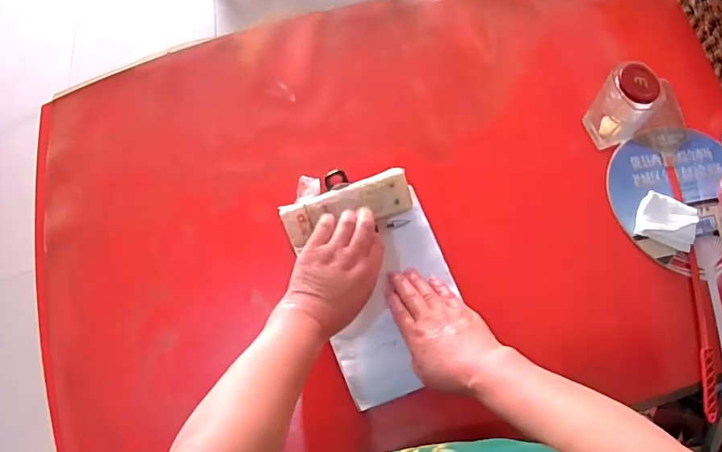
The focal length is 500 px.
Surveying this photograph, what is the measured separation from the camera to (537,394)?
0.370 m

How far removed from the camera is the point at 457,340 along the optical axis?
0.454 m

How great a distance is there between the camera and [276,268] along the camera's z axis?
56.4cm

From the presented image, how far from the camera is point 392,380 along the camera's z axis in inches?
20.01

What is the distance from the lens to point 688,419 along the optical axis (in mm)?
665

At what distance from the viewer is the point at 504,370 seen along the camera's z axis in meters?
0.407

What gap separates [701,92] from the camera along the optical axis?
640 millimetres

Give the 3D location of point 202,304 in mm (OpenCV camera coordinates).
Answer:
(-185, 88, 557)

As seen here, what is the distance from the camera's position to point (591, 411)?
1.056 ft

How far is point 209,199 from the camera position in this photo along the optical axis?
593mm

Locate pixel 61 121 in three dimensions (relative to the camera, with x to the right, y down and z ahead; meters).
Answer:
(-0.462, -0.175, 0.663)

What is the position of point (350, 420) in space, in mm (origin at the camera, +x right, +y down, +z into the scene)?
(-13, 209, 511)
